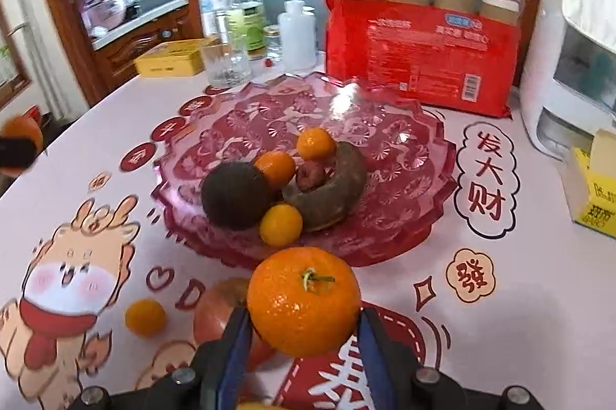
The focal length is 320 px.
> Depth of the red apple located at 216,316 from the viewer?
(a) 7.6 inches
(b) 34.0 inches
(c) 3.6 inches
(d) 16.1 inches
a
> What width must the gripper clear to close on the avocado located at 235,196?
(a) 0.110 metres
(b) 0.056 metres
b
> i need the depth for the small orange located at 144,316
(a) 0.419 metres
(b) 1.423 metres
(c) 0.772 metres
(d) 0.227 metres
d
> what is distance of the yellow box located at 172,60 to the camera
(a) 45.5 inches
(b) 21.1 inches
b
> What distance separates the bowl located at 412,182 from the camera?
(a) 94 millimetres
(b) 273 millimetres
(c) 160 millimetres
b
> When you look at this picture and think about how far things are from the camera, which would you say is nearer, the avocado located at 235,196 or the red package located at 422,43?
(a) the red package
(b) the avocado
b
